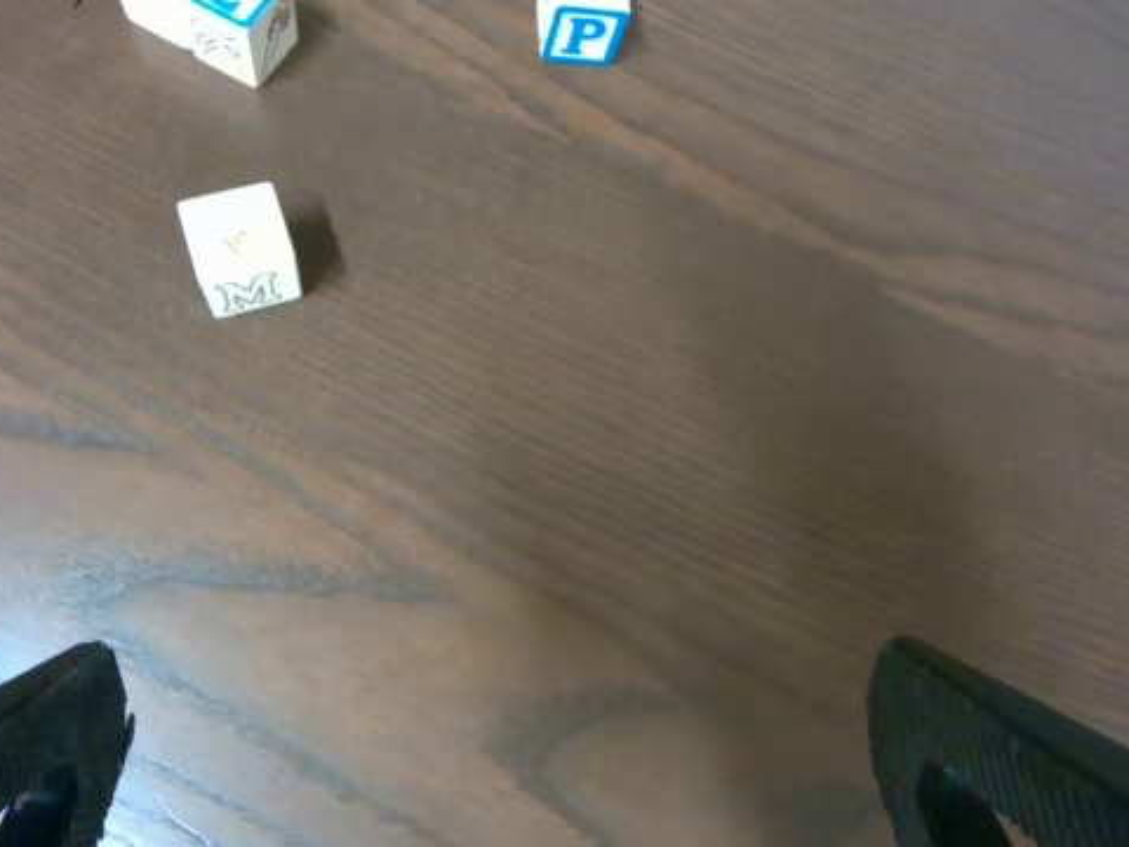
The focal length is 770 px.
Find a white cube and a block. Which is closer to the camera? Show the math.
White cube: at (226, 45), depth ≈ 27.3 cm
Block: at (238, 238), depth ≈ 23.9 cm
Comparison: 23.9 < 27.3
Answer: block
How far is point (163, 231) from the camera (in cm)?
26.6
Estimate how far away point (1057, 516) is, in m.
0.285
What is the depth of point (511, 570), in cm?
25.0
